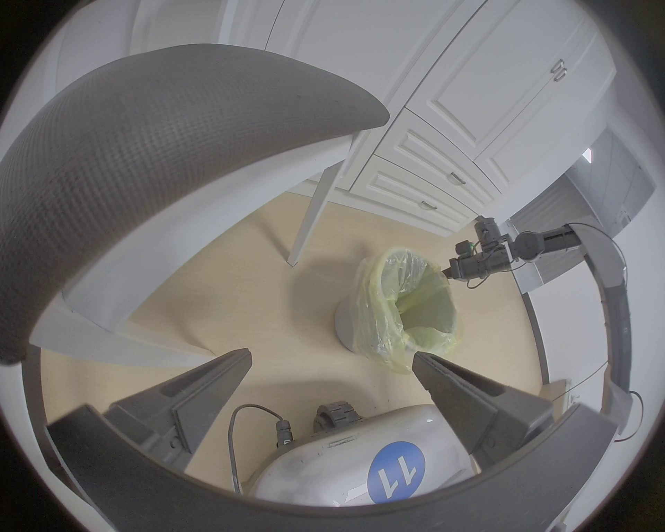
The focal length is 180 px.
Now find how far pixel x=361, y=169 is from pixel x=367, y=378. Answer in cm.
67.9 centimetres
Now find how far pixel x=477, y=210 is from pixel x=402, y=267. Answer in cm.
86.3 centimetres
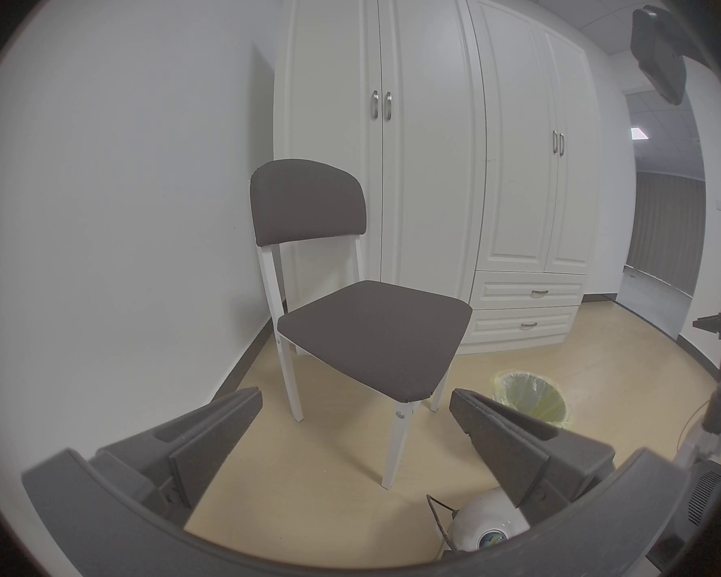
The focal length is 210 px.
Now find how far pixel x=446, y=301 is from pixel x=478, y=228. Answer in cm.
41.3 centimetres
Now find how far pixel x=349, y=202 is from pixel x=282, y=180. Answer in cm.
23.0 centimetres
